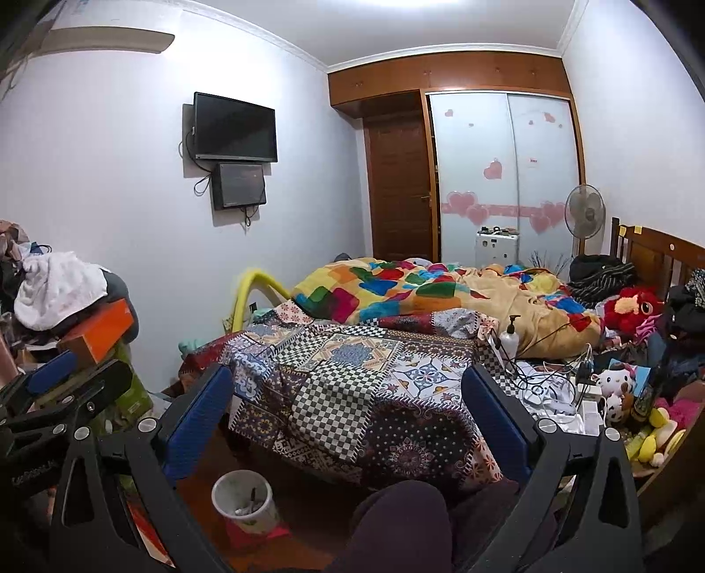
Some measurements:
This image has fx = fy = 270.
### Need to know the nearer one: point [380, 239] or point [420, 175].
a) point [420, 175]
b) point [380, 239]
a) point [420, 175]

### How do the pump bottle at [511, 337] and point [372, 74] compare, which is closer to the camera?
a) point [372, 74]
b) the pump bottle at [511, 337]
b) the pump bottle at [511, 337]

### How far away from the viewer does point [246, 388] sit?
a) 0.7 m
b) 1.4 m
a) 0.7 m

### Is point [347, 132] out past 1 m from the camera?
a) Yes
b) No
a) Yes

